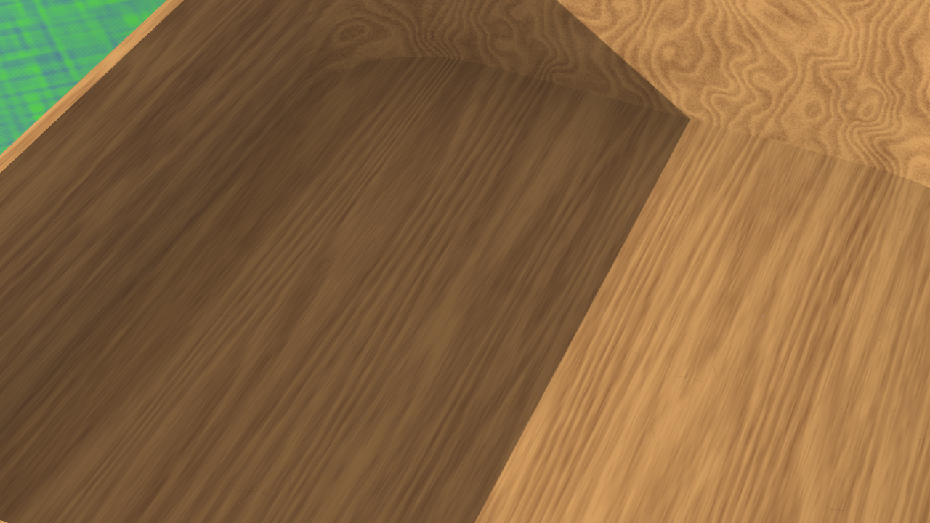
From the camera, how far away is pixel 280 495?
0.34 meters

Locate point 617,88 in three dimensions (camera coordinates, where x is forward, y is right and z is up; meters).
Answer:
(0.452, 0.040, 0.045)

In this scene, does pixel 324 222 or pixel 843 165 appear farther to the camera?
pixel 843 165

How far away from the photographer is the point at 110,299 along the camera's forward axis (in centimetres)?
37.3

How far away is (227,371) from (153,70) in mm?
65

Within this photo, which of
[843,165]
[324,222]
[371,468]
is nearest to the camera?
[371,468]

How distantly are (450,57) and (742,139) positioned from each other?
0.08 m

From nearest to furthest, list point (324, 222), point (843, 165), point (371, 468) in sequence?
point (371, 468) → point (324, 222) → point (843, 165)

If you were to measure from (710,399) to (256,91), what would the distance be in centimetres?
13.4

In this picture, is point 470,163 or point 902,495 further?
point 470,163

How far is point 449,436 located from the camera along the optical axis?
354 mm

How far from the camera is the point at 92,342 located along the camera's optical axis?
0.37m

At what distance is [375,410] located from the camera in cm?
35.8

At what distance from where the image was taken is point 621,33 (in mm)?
441

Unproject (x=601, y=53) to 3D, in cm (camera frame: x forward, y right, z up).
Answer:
(44.7, 3.5, 5.4)

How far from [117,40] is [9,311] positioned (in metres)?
0.15

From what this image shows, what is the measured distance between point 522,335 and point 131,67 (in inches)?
4.00

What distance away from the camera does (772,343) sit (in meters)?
0.38

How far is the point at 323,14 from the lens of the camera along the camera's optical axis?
0.44 m

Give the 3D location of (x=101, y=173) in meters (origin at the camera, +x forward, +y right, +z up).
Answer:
(0.353, -0.074, 0.018)

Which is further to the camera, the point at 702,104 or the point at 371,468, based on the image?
the point at 702,104

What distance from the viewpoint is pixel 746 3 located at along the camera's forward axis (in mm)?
423

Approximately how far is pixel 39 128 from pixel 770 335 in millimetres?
164
